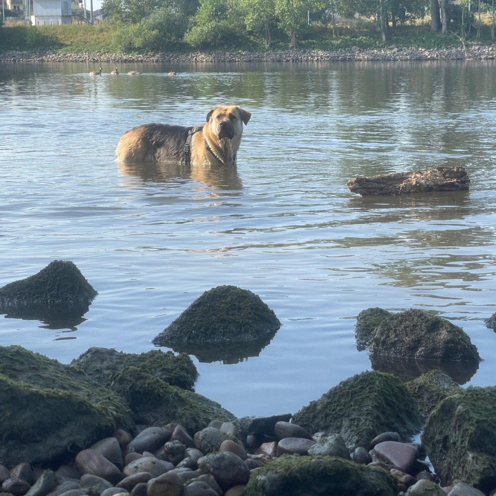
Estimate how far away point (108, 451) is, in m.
4.078
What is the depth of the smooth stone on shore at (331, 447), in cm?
402.0
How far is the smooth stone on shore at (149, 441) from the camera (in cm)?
428.1
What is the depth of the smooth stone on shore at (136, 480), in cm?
370.3
